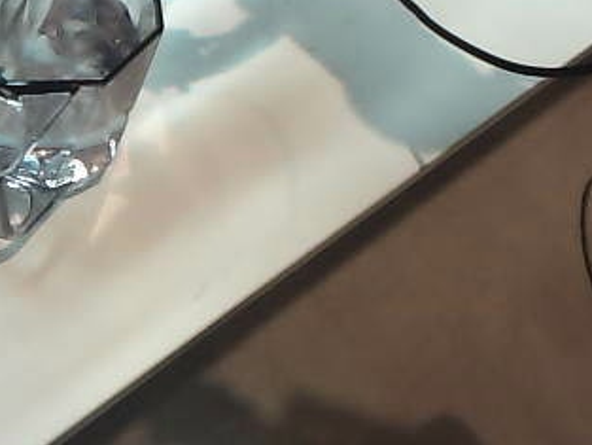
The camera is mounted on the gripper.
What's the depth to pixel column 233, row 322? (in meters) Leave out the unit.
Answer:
0.948
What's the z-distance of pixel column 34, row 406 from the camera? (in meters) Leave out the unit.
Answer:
0.331
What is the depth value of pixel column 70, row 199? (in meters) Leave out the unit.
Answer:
0.367
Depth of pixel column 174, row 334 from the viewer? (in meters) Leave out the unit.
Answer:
0.358
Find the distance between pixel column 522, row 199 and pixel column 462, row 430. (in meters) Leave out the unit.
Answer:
0.318
